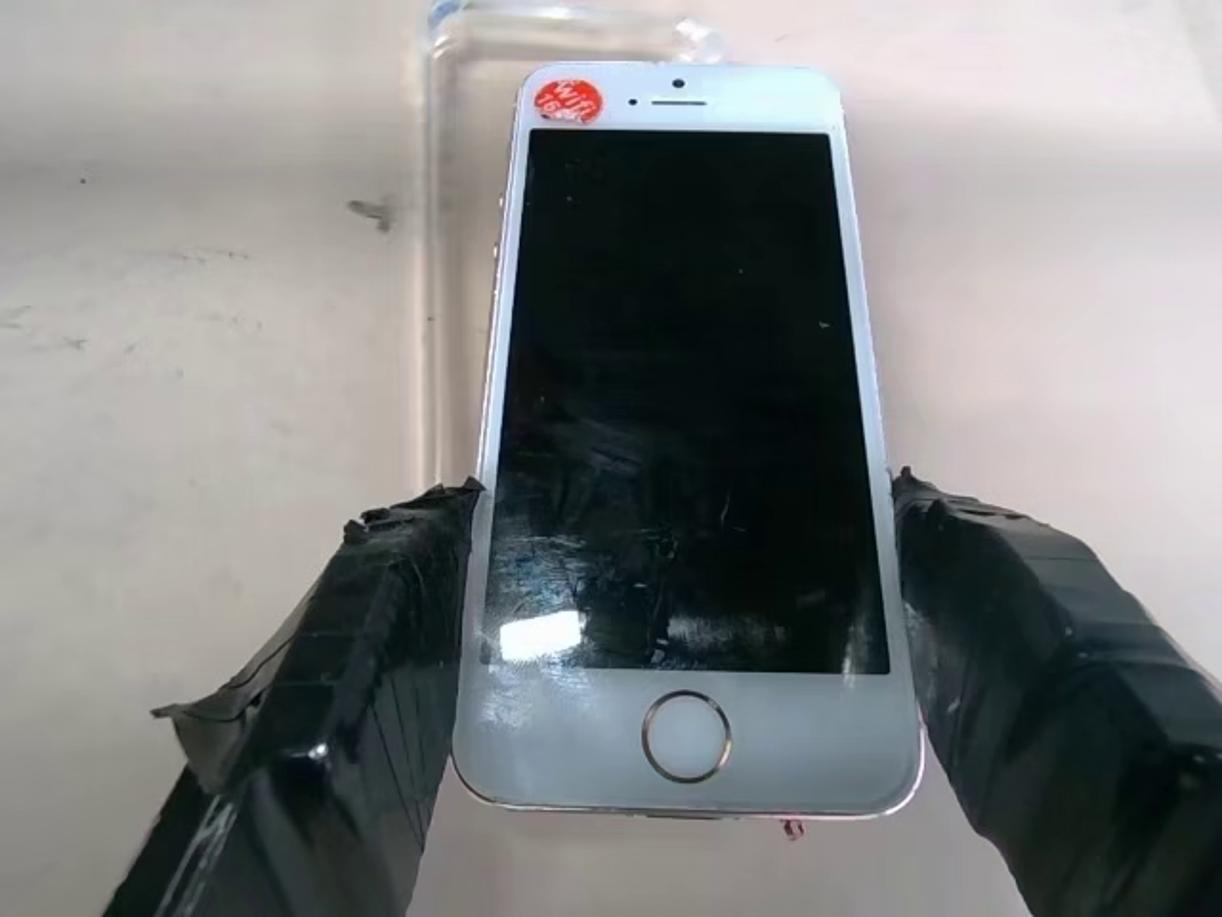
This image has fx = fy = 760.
Input: Which vertical direction in the frame gets the red sticker over to the white smartphone?
Output: Down
Input: Does the white smartphone measure narrower than 28 millimetres?
Output: No
